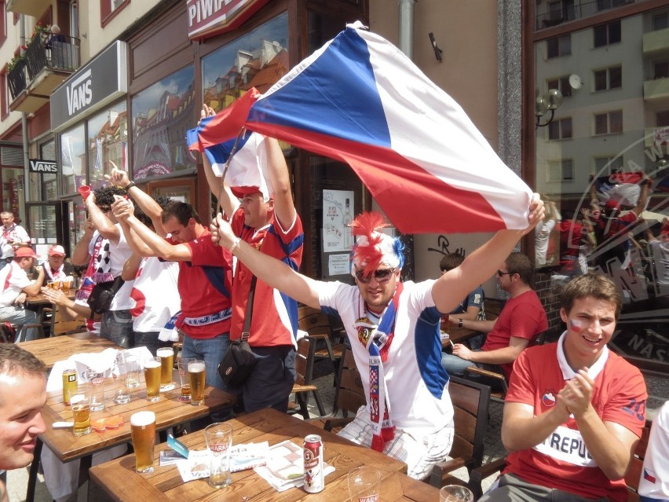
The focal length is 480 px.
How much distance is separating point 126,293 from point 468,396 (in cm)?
323

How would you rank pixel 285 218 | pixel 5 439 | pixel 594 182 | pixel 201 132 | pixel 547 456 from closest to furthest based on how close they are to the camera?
pixel 5 439 < pixel 547 456 < pixel 285 218 < pixel 201 132 < pixel 594 182

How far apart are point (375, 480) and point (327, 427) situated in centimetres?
112

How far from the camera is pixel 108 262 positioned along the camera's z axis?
4.66 m

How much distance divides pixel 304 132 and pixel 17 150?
21580mm

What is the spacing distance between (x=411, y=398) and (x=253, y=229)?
141 centimetres

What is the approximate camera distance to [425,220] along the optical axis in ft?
6.71

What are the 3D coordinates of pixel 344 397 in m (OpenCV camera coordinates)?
(0.07, 1.03, 3.37)

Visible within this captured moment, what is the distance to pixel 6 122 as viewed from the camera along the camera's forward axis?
68.4 feet

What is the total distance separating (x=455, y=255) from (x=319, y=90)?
269cm

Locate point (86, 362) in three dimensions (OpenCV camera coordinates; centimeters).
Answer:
(-157, 71, 305)

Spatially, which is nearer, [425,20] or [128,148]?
[425,20]

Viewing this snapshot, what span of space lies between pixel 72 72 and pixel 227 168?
13681mm

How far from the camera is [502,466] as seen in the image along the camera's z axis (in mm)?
2383

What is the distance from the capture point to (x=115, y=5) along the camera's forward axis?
11.3m

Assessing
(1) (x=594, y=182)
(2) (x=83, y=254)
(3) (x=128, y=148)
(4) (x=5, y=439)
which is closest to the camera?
(4) (x=5, y=439)

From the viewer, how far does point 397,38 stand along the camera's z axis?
5.96 m

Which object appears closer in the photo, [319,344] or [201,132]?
[201,132]

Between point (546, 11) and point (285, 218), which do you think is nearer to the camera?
point (285, 218)

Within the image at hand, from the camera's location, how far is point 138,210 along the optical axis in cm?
456

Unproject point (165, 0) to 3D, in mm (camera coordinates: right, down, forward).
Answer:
(-3032, -4489, 8617)

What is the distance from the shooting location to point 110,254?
465cm

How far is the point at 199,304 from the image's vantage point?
329 cm
